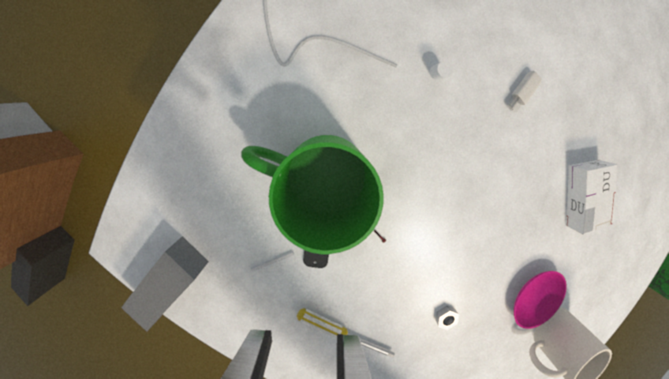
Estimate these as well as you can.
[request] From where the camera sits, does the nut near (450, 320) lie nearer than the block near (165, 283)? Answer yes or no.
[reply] No.
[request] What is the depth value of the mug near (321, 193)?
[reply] Estimated at 321 millimetres.
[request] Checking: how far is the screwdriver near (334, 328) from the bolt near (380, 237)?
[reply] Roughly 124 millimetres.
